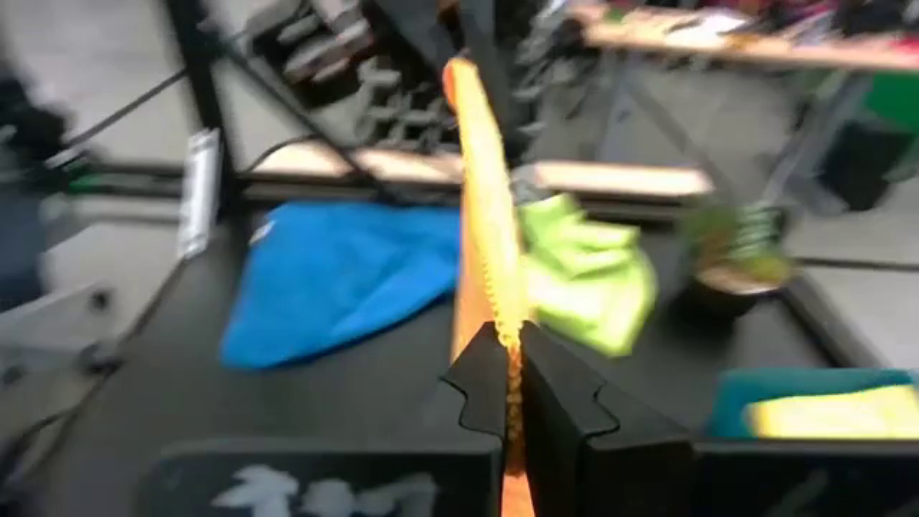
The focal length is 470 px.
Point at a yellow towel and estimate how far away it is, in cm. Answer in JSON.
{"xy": [876, 414], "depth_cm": 39.0}
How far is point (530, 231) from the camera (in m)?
0.570
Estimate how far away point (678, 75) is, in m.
4.035
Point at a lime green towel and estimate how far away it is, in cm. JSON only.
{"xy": [592, 286], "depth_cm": 54.2}
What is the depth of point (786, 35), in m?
2.057
